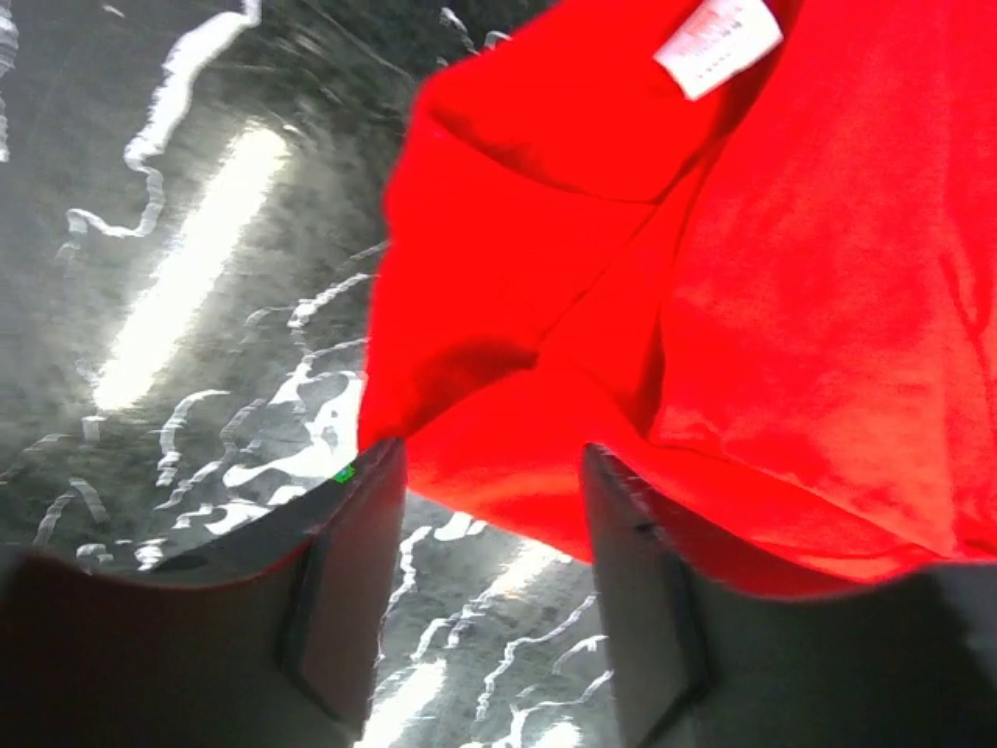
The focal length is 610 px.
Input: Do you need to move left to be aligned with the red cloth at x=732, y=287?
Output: nope
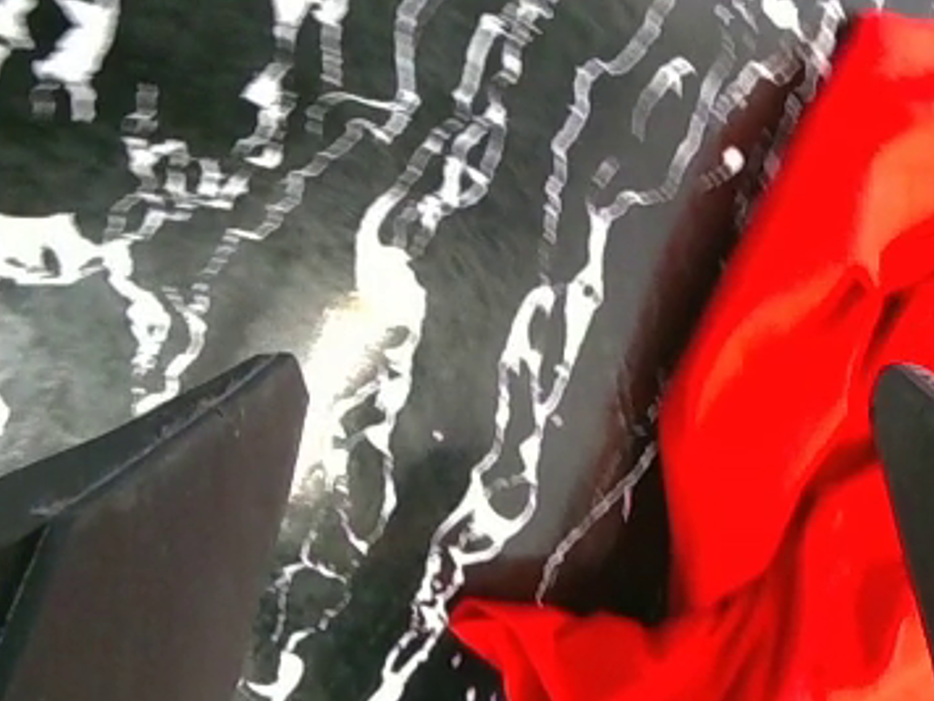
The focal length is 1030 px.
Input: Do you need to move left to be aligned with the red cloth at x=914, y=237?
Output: nope
